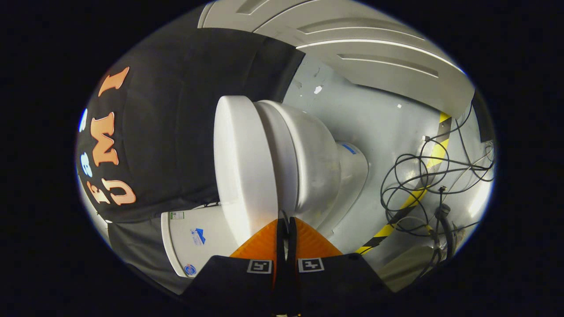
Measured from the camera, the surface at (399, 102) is 0.242 m away.
